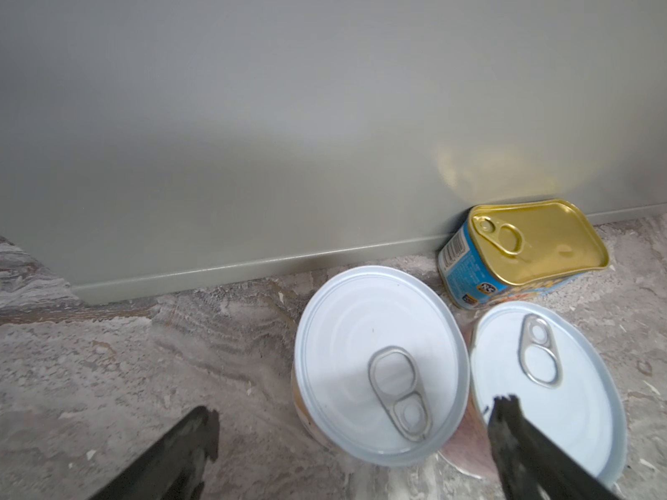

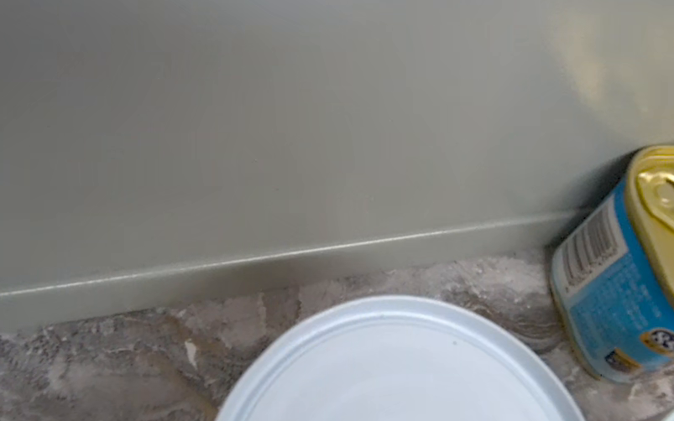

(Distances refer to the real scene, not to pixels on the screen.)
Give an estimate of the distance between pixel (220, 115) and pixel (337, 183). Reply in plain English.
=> About 38mm, straight-line.
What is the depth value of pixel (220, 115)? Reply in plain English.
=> It's about 109mm away.
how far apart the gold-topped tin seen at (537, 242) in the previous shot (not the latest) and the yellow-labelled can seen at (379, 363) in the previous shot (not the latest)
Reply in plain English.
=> Looks like 142mm.
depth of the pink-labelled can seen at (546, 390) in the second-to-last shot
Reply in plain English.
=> Close to 120mm.
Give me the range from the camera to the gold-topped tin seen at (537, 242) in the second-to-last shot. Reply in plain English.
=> It's 179mm away.
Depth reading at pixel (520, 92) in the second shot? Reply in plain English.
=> The camera is 125mm from pixel (520, 92) in the second shot.
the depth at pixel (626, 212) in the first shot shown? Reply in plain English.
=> 264mm.
